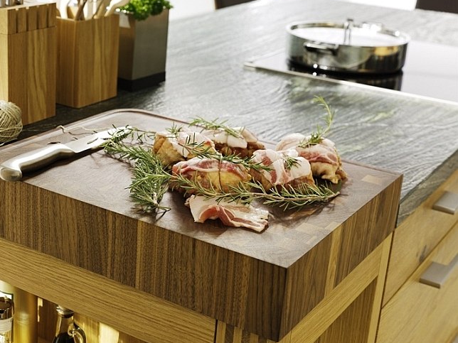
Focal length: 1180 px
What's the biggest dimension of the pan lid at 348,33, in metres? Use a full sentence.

In real life, the pan lid at 348,33 is about 0.31 m long.

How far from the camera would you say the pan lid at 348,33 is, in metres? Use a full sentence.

The pan lid at 348,33 lies at roughly 2.90 m from the camera.

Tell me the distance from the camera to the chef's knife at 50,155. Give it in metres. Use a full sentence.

The chef's knife at 50,155 lies at roughly 2.00 m from the camera.

